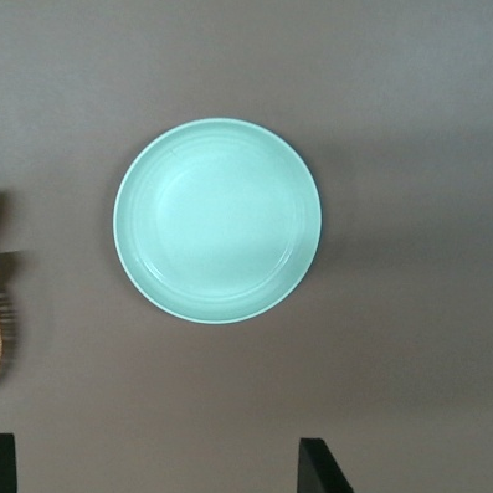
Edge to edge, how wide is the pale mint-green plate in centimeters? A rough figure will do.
Probably around 20 cm.
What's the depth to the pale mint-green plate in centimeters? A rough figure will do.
Around 48 cm.
